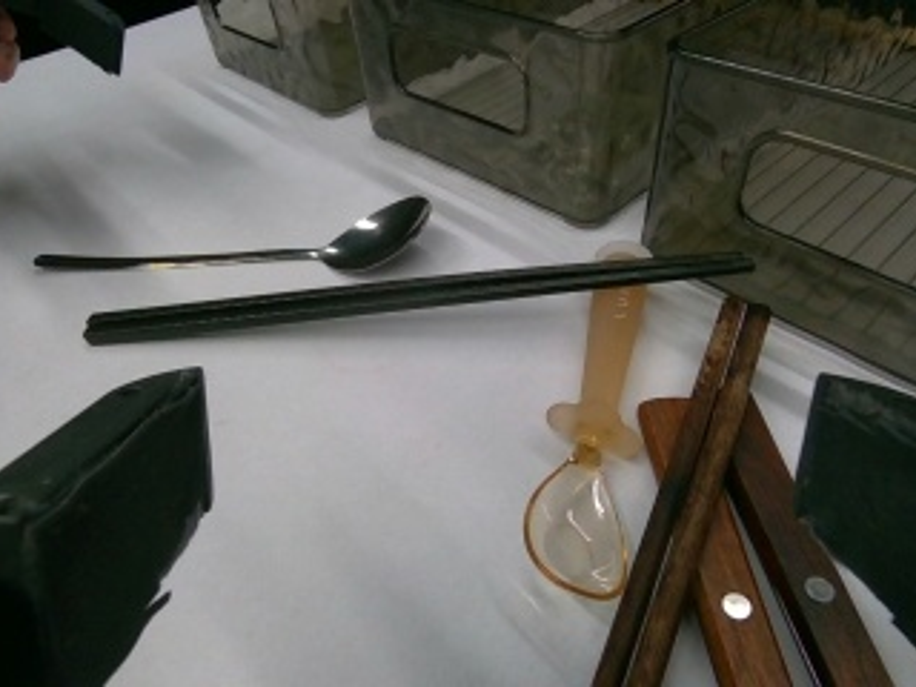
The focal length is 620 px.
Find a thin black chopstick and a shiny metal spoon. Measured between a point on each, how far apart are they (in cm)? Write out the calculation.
Thin black chopstick: at (161, 322), depth ≈ 23.4 cm
Shiny metal spoon: at (373, 241), depth ≈ 24.1 cm
Offset across the image ≈ 8.5 cm
Depth offset = 24.1 - 23.4 = 0.7 cm
Total distance = √(offset across the image² + depth offset²) = √(8.5² + 0.7²) = 8.5 cm
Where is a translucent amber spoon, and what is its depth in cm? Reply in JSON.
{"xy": [571, 528], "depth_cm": 16.1}
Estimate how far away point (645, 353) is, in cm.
20.4
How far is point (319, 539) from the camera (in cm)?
17.0
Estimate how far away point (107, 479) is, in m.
0.064
